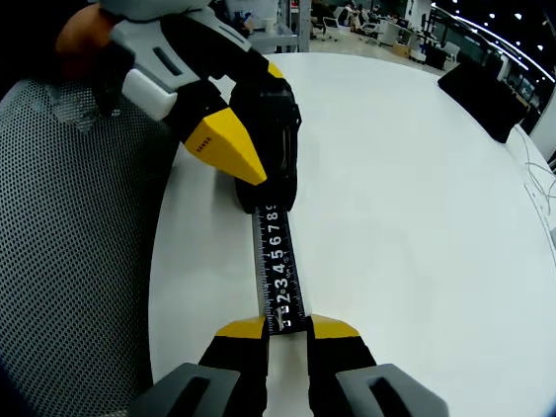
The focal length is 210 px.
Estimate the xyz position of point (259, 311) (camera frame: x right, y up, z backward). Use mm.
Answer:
(-12, -66, -124)

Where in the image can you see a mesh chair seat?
(57, 254)

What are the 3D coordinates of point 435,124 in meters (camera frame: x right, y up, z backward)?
(0.243, 0.136, -0.241)

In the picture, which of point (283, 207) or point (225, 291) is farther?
point (283, 207)

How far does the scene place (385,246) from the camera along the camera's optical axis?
0.472ft

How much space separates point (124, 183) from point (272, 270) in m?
0.156

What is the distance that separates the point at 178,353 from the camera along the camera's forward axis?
0.107 meters

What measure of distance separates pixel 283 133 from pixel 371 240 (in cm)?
10.0

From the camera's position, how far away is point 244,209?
162 mm

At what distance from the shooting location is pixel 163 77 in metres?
0.066

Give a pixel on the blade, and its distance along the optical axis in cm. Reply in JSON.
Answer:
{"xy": [278, 263], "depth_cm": 13.2}

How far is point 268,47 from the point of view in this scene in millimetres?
764

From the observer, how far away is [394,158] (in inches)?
7.67

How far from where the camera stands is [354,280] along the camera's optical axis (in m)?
0.132

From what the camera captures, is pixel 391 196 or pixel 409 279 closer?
pixel 409 279

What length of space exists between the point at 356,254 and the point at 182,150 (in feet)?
0.671

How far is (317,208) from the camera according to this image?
164mm

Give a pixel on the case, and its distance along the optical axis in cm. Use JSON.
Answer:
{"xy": [272, 139], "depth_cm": 12.1}

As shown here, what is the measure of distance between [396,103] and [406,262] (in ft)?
0.863

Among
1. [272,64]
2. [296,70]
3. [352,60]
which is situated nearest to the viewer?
[272,64]
